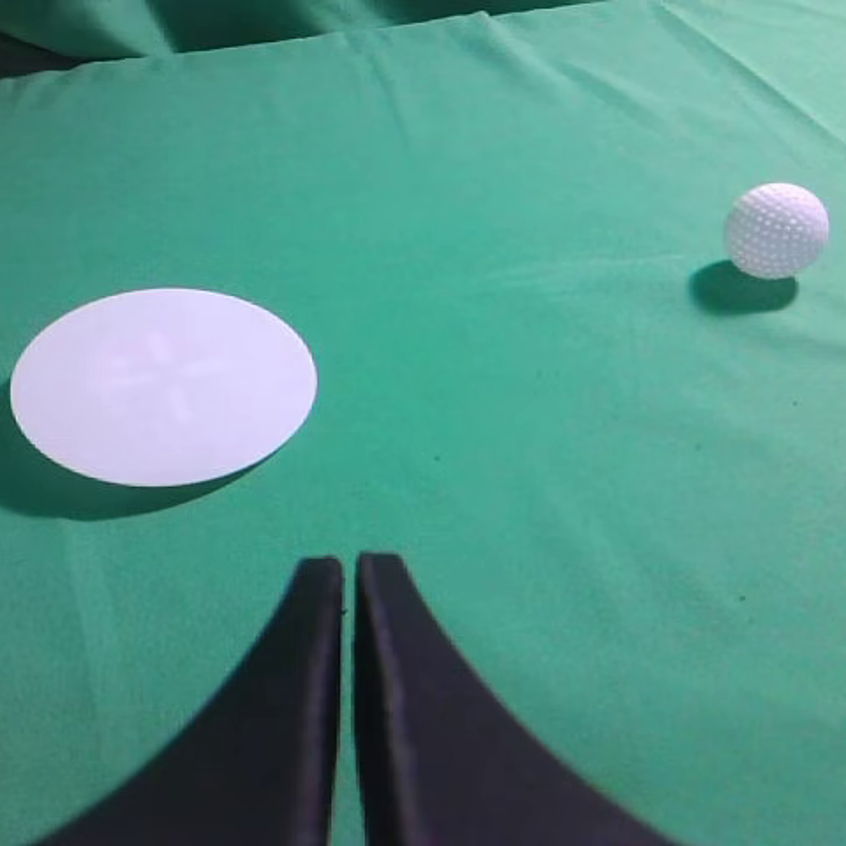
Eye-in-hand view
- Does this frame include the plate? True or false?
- True
